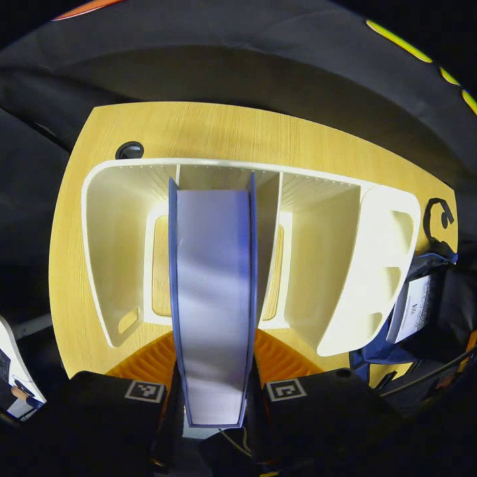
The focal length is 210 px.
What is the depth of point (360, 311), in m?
0.179
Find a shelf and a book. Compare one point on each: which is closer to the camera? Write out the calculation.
Shelf: at (112, 265), depth ≈ 20.2 cm
Book: at (212, 291), depth ≈ 9.3 cm
Compare the depths: 9.3 < 20.2
Answer: book
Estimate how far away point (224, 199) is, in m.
0.094
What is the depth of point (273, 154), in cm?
32.2
